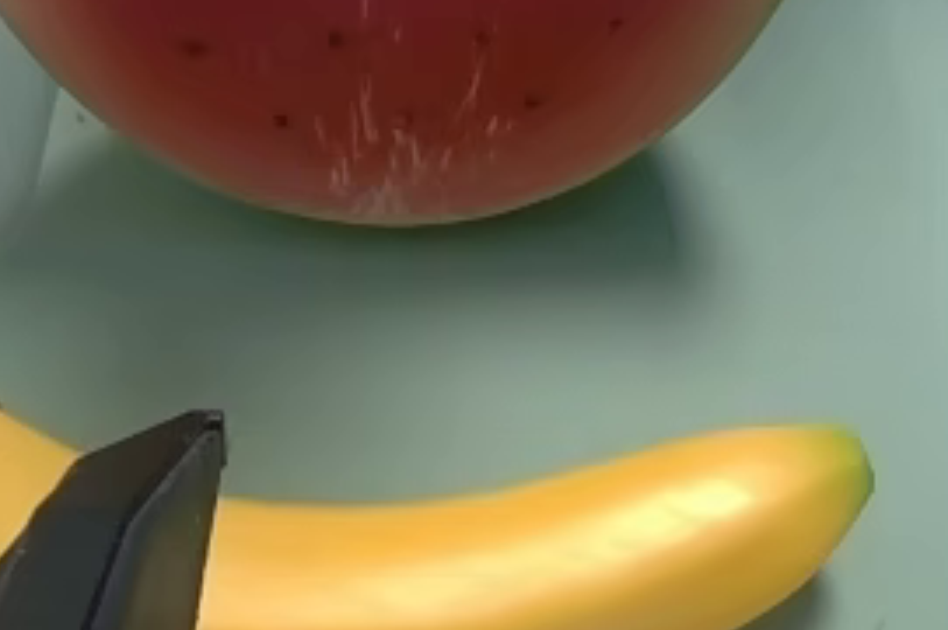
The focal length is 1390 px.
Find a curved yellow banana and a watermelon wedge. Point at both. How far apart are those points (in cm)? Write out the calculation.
Curved yellow banana: pixel (369, 628), depth ≈ 17.1 cm
Watermelon wedge: pixel (446, 40), depth ≈ 19.7 cm
Offset in the image plane ≈ 8.0 cm
Depth offset = 19.7 − 17.1 = 2.6 cm
Total distance = √(offset in the image plane² + depth offset²) = √(8.0² + 2.6²) = 8.4 cm
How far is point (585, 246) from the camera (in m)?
0.23
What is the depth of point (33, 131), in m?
0.24
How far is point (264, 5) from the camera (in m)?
0.19
